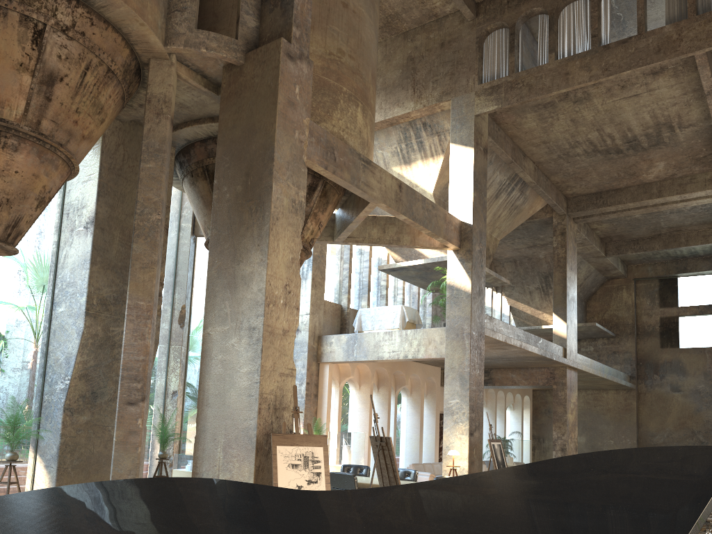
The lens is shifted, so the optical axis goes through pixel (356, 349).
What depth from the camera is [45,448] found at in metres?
9.31

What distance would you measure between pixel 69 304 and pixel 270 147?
428 cm

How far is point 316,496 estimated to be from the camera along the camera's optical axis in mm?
807

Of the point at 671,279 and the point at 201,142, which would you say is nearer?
the point at 201,142

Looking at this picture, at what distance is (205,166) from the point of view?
1042cm

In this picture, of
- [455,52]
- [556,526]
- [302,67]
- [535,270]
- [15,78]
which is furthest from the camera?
[535,270]

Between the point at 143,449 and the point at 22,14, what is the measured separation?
509 centimetres

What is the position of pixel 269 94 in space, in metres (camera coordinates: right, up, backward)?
(-1.09, 3.22, -7.70)

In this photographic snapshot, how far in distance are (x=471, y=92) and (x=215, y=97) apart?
7263 mm

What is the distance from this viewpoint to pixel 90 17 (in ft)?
23.4

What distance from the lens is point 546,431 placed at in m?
28.4

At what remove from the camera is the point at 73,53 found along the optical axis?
282 inches

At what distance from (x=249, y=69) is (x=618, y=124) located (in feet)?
35.3

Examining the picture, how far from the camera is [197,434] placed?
7659mm

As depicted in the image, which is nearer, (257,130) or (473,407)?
(257,130)

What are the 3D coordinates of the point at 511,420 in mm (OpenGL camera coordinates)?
(6920, -3147, -27208)

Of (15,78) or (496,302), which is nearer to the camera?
(15,78)

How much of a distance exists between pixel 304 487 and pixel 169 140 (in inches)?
191

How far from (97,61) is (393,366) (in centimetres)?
1260

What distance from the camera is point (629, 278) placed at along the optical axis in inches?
1068

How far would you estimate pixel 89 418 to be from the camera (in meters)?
9.49

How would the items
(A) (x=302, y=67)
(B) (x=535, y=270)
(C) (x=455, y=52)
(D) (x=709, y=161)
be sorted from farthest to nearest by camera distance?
(B) (x=535, y=270) → (D) (x=709, y=161) → (C) (x=455, y=52) → (A) (x=302, y=67)

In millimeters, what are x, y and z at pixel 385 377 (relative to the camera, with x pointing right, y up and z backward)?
(890, -852, -18412)
